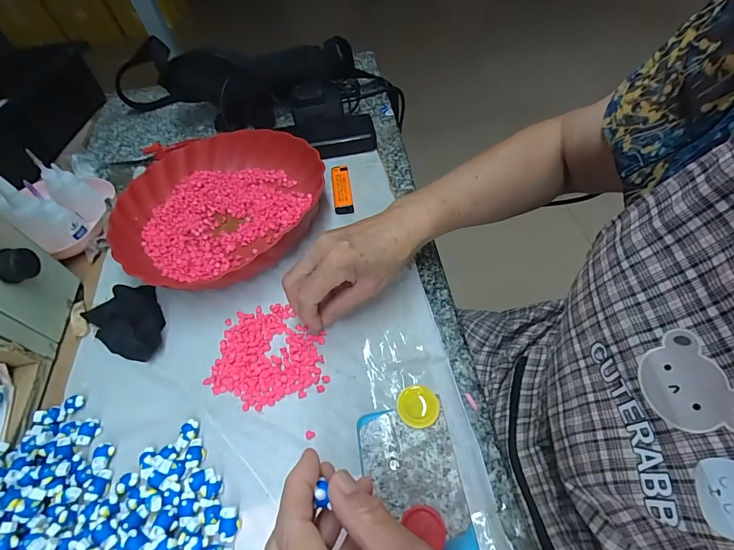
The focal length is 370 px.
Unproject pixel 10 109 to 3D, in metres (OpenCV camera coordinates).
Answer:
(-0.701, -0.326, 0.719)

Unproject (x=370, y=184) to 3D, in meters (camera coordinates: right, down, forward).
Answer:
(0.005, -0.120, 0.485)

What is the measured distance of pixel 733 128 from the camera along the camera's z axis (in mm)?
190

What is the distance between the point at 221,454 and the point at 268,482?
4.7 centimetres

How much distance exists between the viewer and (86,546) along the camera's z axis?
25.1 centimetres

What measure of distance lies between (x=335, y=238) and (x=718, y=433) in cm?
26.1

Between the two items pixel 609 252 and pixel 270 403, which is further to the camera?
pixel 270 403

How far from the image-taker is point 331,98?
1.815 feet

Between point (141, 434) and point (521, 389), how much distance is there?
1.173 ft

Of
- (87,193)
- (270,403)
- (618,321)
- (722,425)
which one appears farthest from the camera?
(87,193)

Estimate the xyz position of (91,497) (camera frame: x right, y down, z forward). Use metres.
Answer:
(-0.216, 0.174, 0.286)

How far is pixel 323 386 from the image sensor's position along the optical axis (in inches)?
12.86

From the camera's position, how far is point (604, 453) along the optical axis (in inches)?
8.41

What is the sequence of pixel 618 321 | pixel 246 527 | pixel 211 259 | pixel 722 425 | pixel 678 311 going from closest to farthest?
pixel 722 425 → pixel 678 311 → pixel 618 321 → pixel 246 527 → pixel 211 259

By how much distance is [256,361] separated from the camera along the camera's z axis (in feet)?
1.125

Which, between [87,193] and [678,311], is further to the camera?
[87,193]

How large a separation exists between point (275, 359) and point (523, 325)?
29.6 centimetres

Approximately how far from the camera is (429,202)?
0.342m

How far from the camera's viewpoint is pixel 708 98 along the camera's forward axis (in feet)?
0.684

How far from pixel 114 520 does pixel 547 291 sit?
29.33 inches

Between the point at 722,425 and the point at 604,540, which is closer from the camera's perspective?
the point at 722,425

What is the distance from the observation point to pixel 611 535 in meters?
0.232
